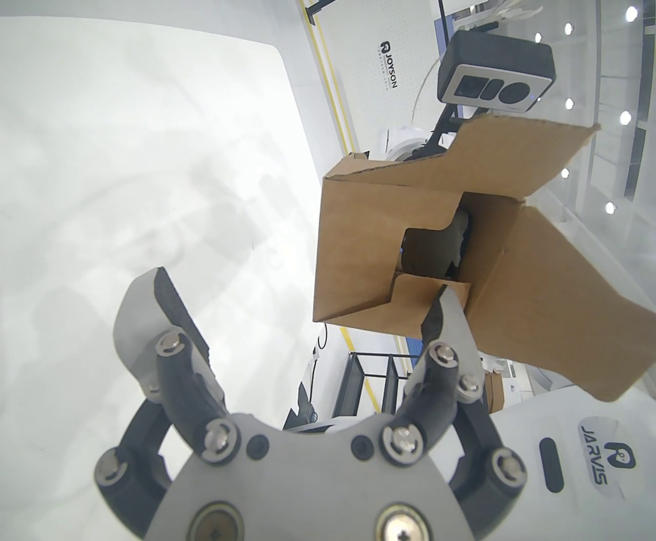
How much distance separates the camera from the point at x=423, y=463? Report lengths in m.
About 0.052 m from the camera.
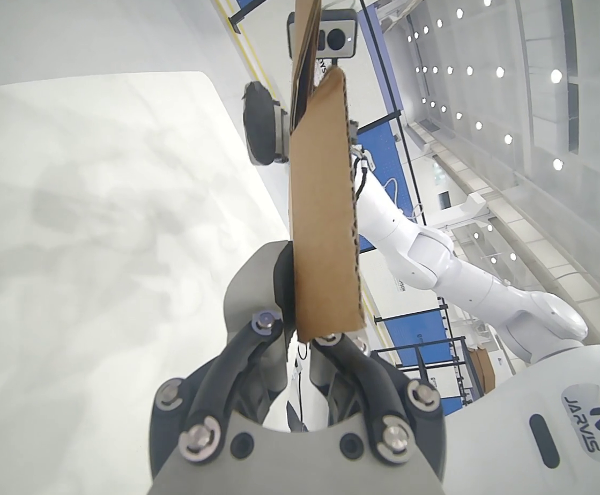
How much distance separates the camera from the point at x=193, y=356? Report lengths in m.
About 0.325 m from the camera.
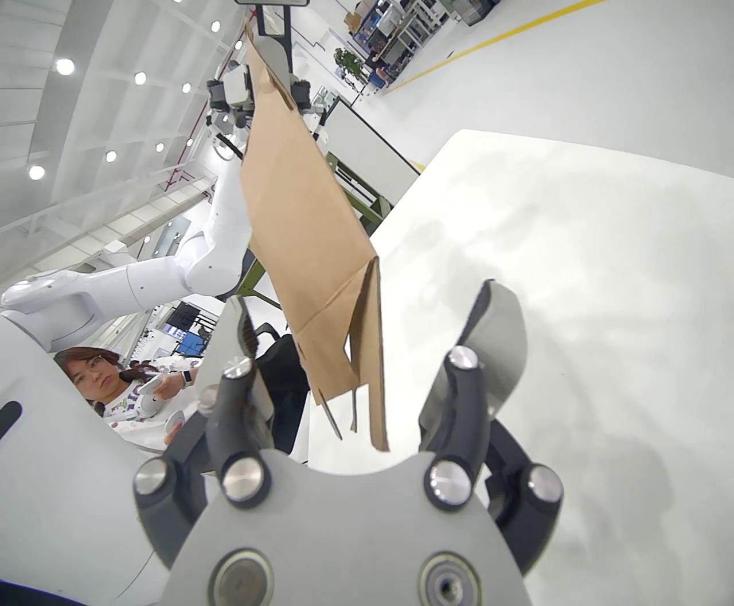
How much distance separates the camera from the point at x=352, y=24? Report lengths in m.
About 4.427 m from the camera.
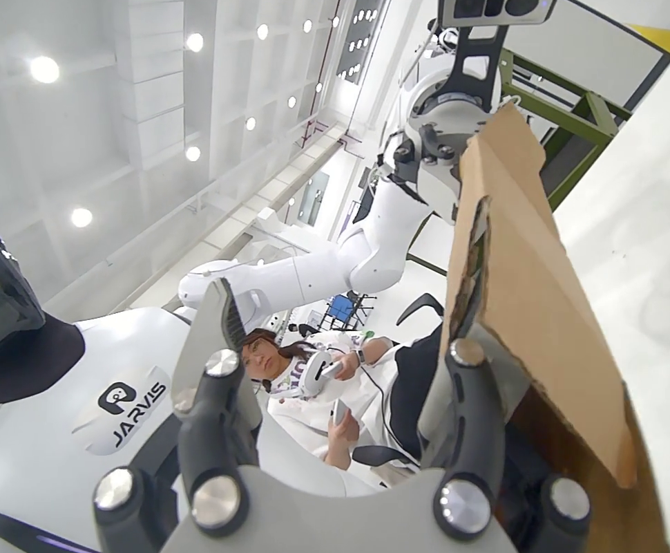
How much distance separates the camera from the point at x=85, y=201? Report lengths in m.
About 4.225 m from the camera.
